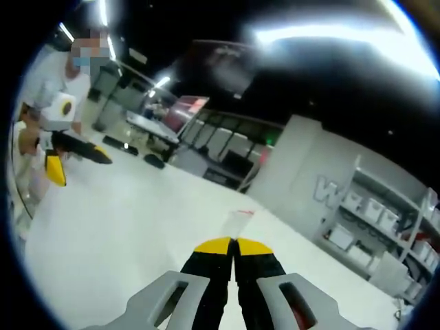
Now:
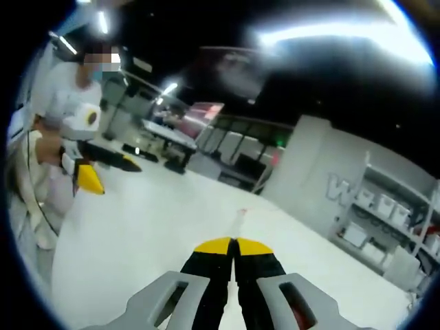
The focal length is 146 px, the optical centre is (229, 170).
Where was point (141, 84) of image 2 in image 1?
[134, 75]
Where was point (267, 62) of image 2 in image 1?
[258, 57]
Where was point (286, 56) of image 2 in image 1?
[284, 55]
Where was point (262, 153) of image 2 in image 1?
[251, 151]
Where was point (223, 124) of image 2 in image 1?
[215, 120]
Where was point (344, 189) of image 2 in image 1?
[332, 191]
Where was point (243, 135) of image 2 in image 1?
[233, 132]
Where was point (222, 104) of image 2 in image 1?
[207, 98]
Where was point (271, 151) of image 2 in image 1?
[259, 149]
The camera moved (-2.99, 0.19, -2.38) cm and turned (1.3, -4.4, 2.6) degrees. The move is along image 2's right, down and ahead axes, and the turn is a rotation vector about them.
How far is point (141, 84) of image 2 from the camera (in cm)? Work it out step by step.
Same point in image 1: (134, 75)
Lens distortion: too large to triangulate
Depth by eye ≈ 338.1 cm
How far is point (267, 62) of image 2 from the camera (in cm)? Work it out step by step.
Same point in image 1: (258, 57)
Lens distortion: too large to triangulate
Depth by eye ≈ 57.9 cm
